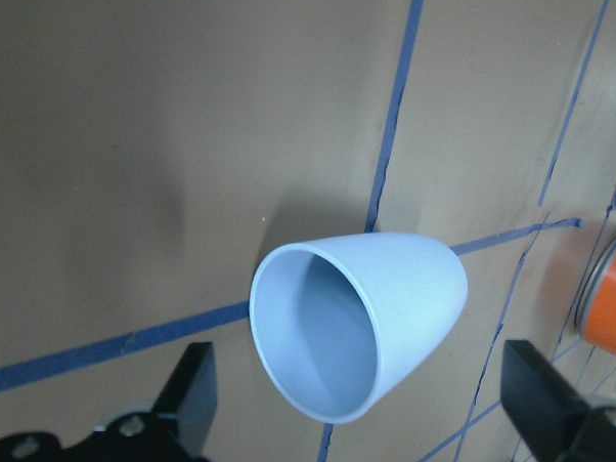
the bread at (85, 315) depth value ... no bread visible
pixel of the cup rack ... no cup rack in this image
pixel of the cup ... (356, 330)
